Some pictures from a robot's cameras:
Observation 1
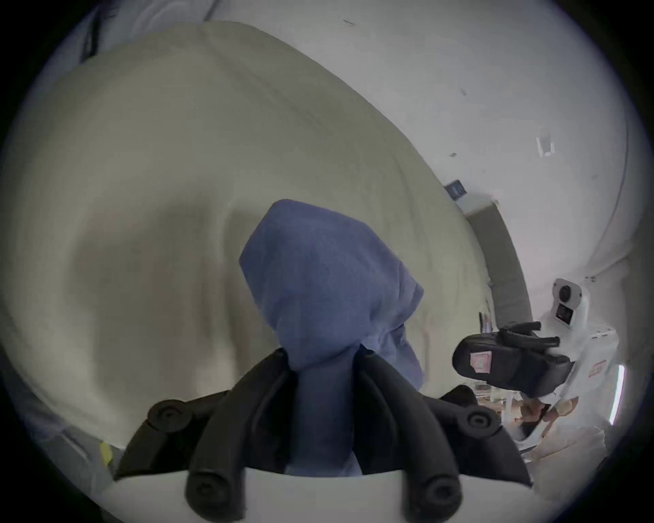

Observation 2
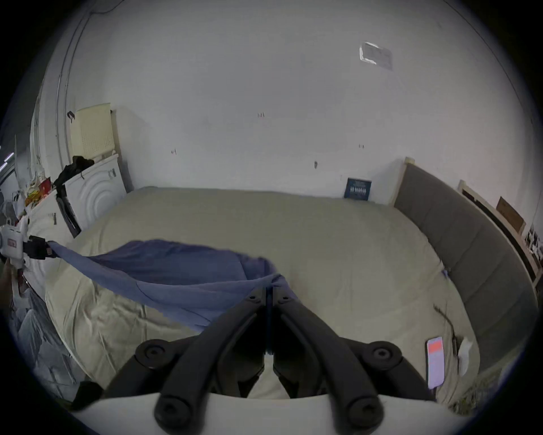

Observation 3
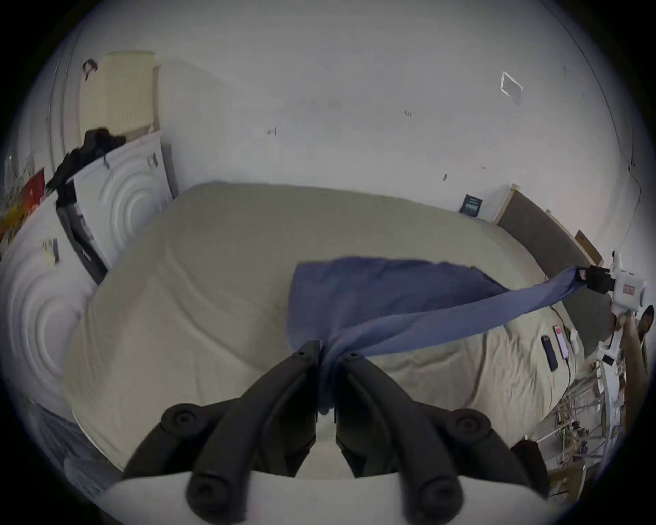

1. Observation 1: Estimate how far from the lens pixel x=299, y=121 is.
Around 240 mm.
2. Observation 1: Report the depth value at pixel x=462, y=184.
Roughly 1147 mm.
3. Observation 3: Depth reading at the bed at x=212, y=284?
Looks like 408 mm.
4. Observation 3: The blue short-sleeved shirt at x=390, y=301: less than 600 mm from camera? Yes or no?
Yes
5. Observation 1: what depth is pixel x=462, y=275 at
The camera is 585 mm from pixel x=462, y=275.
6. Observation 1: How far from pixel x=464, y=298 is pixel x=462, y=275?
94 mm or so.
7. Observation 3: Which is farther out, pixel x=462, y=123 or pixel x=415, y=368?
Pixel x=462, y=123 is further.
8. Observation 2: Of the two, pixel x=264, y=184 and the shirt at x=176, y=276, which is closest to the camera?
The shirt at x=176, y=276 is closer to the camera.
